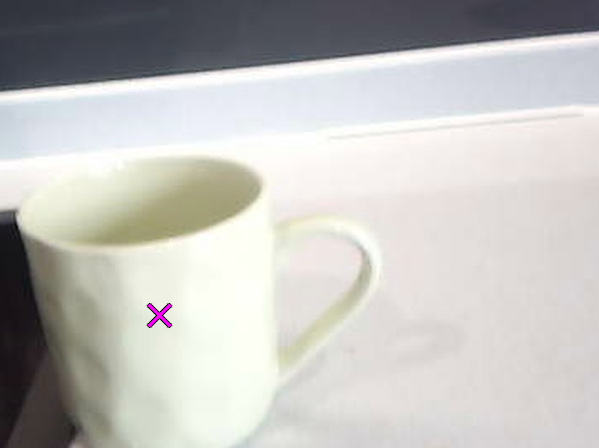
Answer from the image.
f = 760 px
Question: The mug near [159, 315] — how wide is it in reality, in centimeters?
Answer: 11.8

